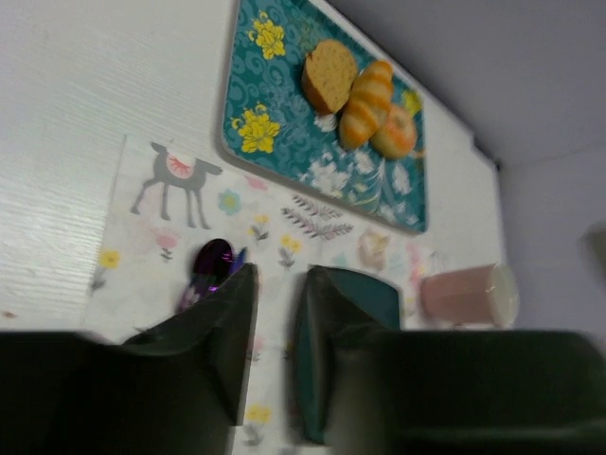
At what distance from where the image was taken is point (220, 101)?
1.262 feet

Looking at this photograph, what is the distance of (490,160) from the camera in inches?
34.49

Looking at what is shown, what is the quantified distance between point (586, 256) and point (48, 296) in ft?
3.02

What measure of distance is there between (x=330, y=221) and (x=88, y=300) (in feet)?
0.92

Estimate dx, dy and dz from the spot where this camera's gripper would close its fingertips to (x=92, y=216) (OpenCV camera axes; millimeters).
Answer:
(-151, -28, 135)

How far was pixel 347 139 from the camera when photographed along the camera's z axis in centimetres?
48.6

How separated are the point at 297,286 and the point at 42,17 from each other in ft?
1.07

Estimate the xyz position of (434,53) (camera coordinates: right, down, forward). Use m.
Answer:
(0.246, -0.315, 0.655)

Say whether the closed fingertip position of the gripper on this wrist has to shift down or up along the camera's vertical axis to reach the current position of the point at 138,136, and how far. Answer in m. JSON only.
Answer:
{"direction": "up", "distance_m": 0.099}

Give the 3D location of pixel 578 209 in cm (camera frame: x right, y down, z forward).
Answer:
(60.7, -4.7, 79.1)

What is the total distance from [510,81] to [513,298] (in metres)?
0.42

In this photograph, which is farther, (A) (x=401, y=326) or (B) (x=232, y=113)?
(A) (x=401, y=326)

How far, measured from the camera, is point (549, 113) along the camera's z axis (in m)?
0.74

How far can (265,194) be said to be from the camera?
40.2 cm

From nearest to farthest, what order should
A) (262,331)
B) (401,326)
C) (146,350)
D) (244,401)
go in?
1. (146,350)
2. (244,401)
3. (262,331)
4. (401,326)

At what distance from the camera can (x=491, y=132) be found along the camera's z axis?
2.701 ft

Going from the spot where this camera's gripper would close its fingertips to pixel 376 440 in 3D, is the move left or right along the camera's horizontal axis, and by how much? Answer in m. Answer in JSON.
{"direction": "right", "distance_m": 0.019}

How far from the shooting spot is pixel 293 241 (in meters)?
0.41

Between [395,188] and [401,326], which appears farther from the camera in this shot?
[395,188]

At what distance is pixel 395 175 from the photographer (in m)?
0.57

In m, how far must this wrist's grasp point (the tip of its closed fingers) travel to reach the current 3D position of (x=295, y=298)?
0.26

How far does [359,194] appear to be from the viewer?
506 millimetres

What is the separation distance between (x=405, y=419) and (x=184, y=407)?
0.05 metres

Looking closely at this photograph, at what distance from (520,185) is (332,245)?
67.8 cm

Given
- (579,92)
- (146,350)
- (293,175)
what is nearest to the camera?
(146,350)

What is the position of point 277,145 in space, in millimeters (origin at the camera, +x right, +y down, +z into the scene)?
(-20, -97, 424)

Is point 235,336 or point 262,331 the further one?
point 262,331
